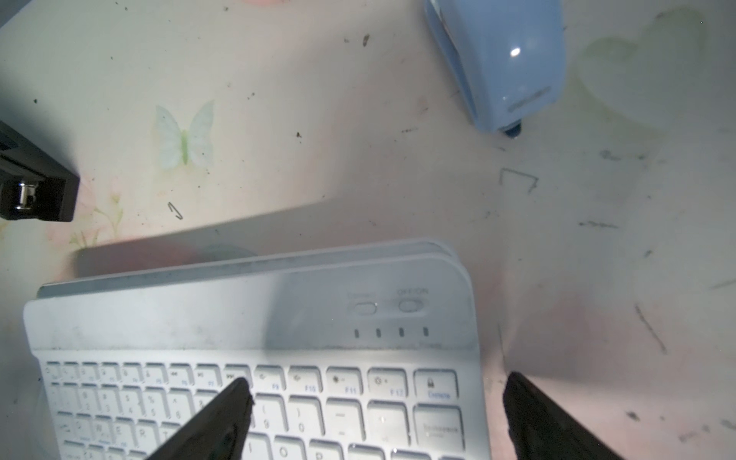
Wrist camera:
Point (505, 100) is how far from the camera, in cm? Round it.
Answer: 7 centimetres or so.
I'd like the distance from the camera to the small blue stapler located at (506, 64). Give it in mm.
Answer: Approximately 67 millimetres.
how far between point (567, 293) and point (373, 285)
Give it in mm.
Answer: Approximately 71 millimetres.
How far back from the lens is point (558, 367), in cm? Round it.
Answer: Around 10 centimetres.
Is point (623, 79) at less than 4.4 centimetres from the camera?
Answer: No
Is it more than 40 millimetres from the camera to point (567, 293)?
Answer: Yes
